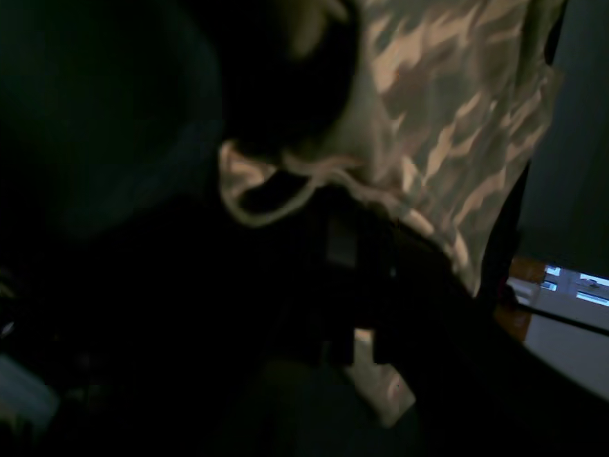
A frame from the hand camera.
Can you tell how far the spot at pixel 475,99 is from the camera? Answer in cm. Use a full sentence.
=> The distance between the lens and the spot at pixel 475,99 is 22.5 cm.
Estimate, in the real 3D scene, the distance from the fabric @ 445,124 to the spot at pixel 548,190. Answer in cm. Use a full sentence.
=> Taking depth into account, the fabric @ 445,124 and the spot at pixel 548,190 are 77.2 cm apart.
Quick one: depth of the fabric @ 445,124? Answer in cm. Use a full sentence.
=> The distance between the lens and the fabric @ 445,124 is 20.5 cm.
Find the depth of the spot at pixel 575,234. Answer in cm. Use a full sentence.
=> The camera sees the spot at pixel 575,234 at a depth of 82.5 cm.
